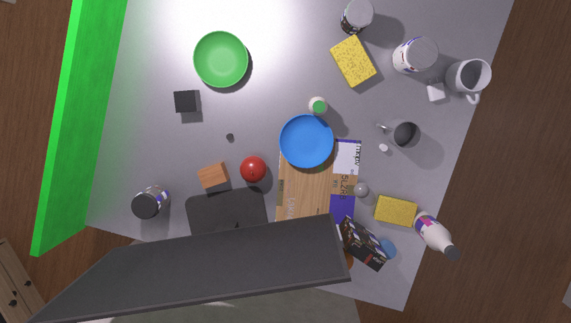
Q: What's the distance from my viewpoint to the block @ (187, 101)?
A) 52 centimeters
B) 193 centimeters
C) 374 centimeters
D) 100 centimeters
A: D
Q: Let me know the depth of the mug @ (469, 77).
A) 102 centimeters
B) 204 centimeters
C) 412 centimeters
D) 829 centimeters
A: A
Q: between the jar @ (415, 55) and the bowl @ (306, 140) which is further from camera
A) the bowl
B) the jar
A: A
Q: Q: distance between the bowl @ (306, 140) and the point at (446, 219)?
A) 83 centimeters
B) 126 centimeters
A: B
